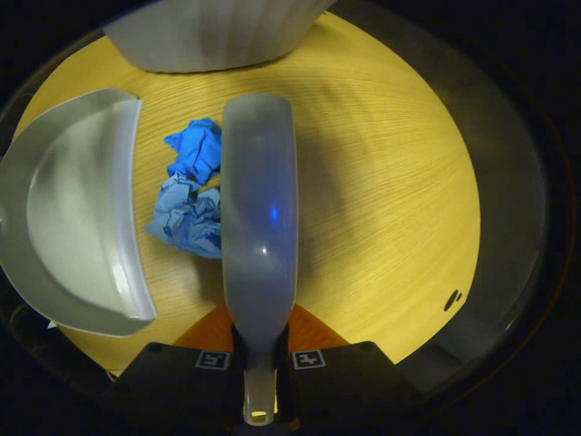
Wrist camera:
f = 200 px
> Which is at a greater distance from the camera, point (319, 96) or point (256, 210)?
point (319, 96)
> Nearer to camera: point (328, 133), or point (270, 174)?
point (270, 174)
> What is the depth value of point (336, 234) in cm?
13.2 cm
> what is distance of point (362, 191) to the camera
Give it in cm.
13.3 cm
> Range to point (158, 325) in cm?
10.8 cm
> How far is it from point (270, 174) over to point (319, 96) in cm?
9.3 cm
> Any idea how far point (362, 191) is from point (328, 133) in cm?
5.1 cm
